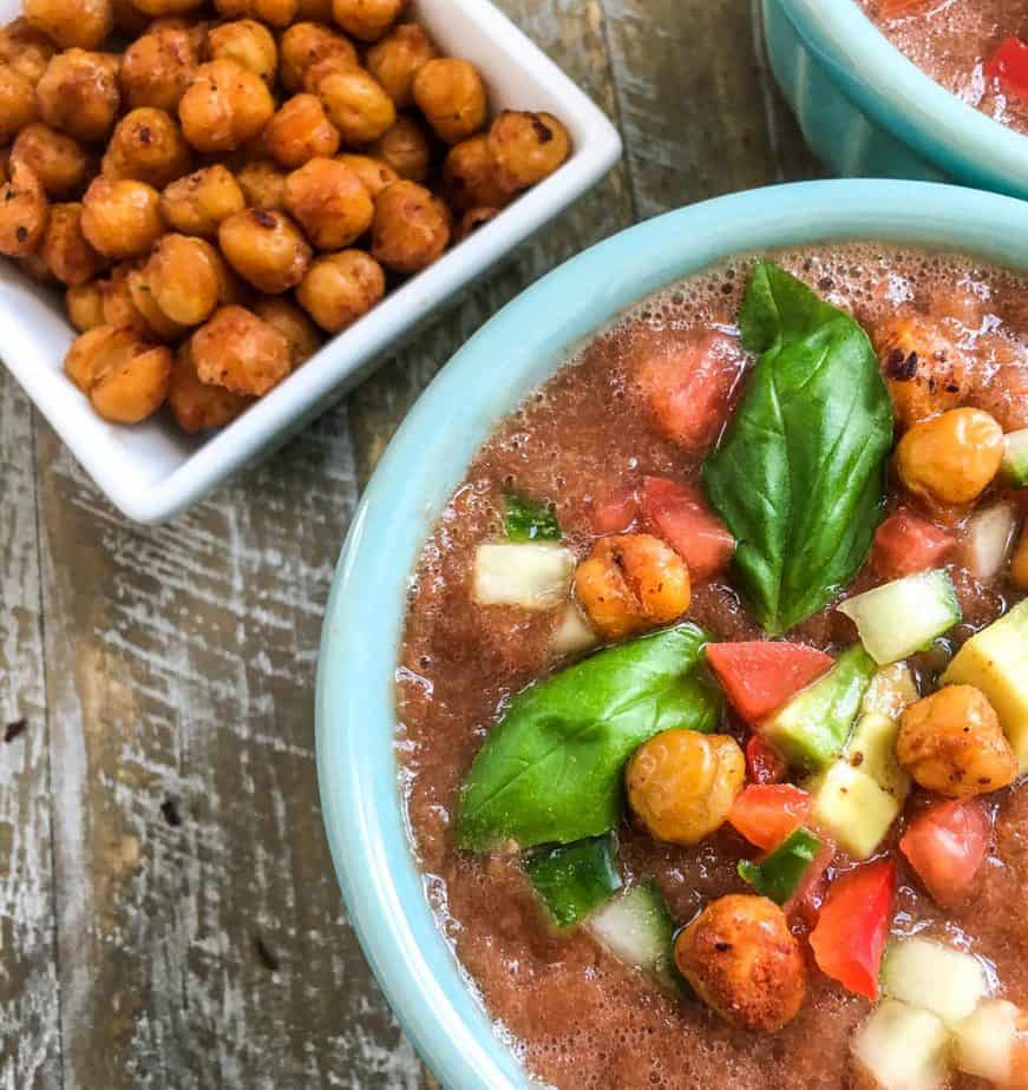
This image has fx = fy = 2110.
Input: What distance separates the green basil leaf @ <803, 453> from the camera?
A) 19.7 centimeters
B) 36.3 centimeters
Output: A
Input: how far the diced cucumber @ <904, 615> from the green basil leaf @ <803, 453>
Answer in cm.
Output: 1.8 centimeters
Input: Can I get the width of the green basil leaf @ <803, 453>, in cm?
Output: 1.6 centimeters
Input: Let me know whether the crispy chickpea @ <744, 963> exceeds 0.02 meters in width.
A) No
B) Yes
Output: A
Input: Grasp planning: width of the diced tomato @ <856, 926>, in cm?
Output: 0.7 centimeters
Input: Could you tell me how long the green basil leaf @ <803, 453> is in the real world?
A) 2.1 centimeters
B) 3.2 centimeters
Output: B
